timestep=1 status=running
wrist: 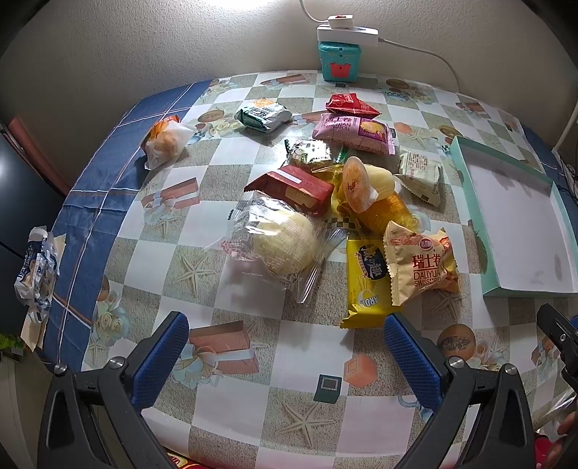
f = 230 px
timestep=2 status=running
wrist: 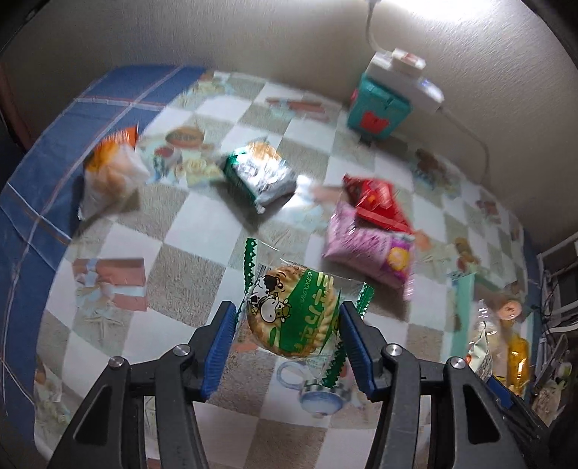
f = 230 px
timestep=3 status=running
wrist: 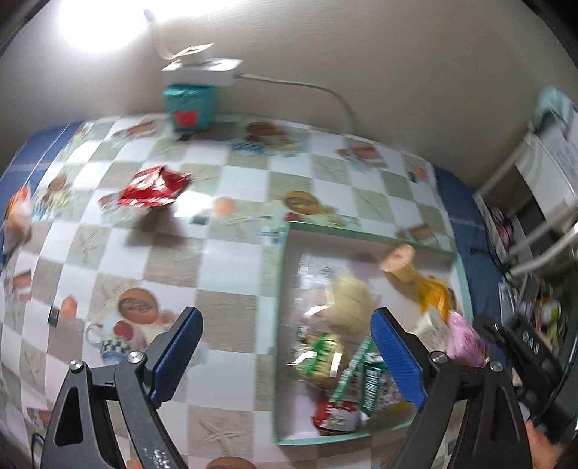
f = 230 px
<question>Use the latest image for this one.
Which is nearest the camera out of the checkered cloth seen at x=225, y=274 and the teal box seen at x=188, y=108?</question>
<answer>Looks like the checkered cloth.</answer>
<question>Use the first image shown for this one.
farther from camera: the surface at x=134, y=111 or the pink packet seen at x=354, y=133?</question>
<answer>Probably the surface at x=134, y=111.</answer>
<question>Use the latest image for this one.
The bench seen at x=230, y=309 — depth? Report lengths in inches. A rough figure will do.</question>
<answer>Approximately 9 inches.</answer>
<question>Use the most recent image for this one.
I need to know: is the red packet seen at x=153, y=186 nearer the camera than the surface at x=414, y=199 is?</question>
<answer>Yes</answer>
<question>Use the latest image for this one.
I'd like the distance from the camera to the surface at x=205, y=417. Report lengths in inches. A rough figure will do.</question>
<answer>Estimated at 6 inches.</answer>
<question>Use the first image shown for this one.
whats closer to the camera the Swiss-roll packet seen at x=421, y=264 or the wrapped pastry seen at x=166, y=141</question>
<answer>Going with the Swiss-roll packet.</answer>
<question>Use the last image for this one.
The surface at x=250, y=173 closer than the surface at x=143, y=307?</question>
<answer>No</answer>
